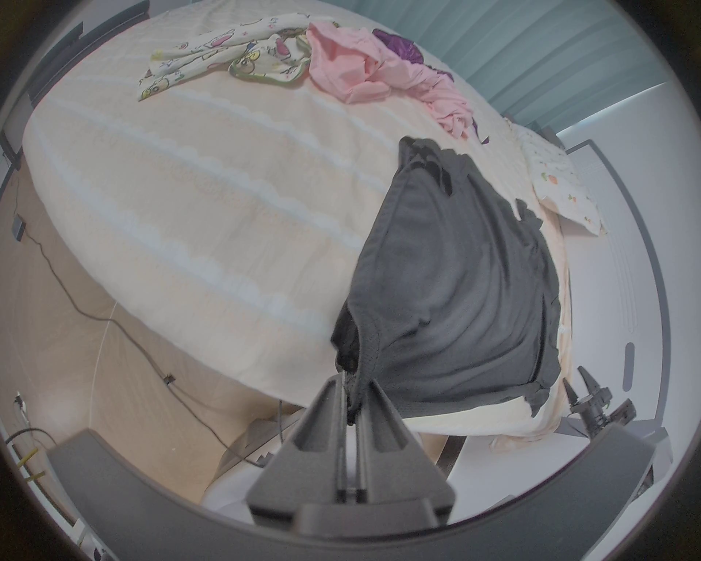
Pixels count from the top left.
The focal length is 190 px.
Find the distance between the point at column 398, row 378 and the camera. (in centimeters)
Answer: 15.4 cm or so.
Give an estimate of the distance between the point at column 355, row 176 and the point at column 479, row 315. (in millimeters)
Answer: Close to 213 mm.
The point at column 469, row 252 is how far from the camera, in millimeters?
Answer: 221 mm or so.
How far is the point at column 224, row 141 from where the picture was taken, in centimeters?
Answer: Around 13.1 cm.
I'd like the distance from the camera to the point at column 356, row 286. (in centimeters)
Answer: I'd say 15.4 cm.
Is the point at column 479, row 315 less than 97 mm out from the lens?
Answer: no
